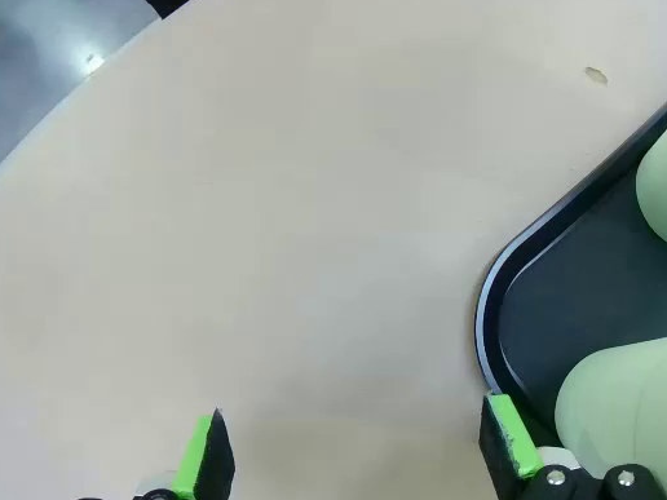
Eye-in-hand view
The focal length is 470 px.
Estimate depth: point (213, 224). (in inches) It's roughly 10.6in from the lens.
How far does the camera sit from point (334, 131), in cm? Around 26.8cm.
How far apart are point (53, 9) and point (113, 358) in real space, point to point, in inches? About 76.9in.
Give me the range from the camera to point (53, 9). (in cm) Maybe 152.8cm.
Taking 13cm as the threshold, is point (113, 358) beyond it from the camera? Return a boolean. true
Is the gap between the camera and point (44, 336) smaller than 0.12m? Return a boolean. false
